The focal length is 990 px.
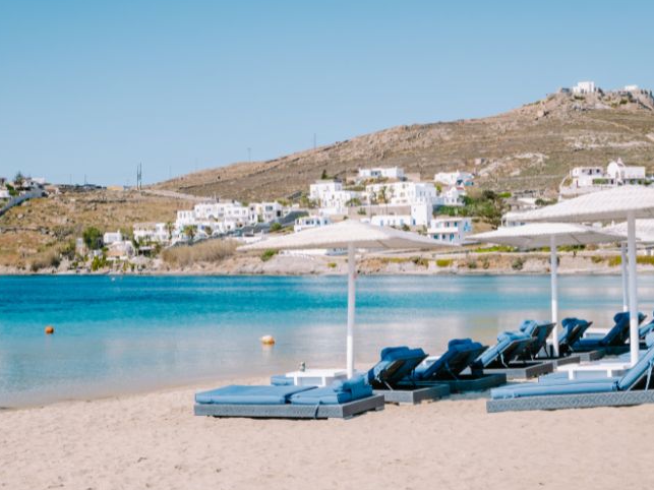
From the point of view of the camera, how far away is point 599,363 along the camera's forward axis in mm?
11993

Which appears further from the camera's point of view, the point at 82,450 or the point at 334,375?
the point at 334,375

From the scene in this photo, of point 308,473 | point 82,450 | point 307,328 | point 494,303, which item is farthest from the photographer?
point 494,303

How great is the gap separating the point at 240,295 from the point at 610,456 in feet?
185

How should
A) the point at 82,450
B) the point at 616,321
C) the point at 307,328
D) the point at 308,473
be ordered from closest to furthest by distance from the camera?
1. the point at 308,473
2. the point at 82,450
3. the point at 616,321
4. the point at 307,328

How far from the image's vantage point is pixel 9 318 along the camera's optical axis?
42.2 m

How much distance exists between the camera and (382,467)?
7853 mm

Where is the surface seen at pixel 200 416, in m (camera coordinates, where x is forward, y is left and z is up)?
(10.90, 1.40, -1.91)

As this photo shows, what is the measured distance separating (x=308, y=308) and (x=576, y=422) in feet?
117

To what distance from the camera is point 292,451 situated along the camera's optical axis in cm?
862

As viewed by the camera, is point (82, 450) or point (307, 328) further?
point (307, 328)

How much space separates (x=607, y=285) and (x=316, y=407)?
2116 inches

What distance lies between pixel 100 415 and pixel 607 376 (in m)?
5.97

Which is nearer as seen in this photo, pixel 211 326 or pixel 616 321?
pixel 616 321

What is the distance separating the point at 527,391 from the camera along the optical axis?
33.4ft

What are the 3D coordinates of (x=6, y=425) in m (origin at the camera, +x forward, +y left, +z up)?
(11.27, 3.71, -2.09)

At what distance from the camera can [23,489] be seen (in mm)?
7546

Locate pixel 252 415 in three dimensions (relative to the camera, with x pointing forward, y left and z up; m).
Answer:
(10.40, 0.79, -1.81)

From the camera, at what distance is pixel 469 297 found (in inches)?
2009

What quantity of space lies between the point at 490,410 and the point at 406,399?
1.19m

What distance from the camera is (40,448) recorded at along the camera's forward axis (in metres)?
9.40

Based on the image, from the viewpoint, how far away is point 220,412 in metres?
10.7

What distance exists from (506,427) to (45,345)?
67.0 feet
